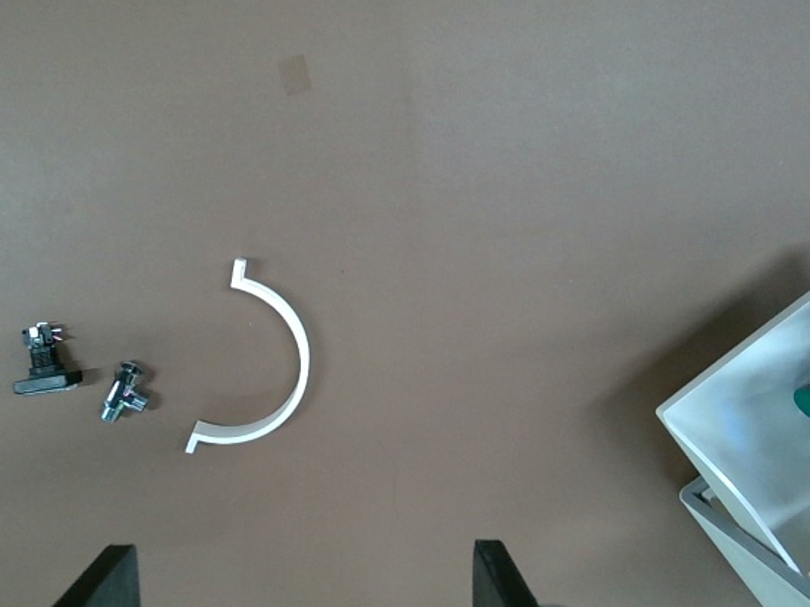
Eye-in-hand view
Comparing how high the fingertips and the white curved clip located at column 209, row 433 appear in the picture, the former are lower.
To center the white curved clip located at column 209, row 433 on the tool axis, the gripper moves 12.1 cm to the left and 6.0 cm down.
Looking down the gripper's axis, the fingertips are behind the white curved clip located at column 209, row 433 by 37.7 cm.
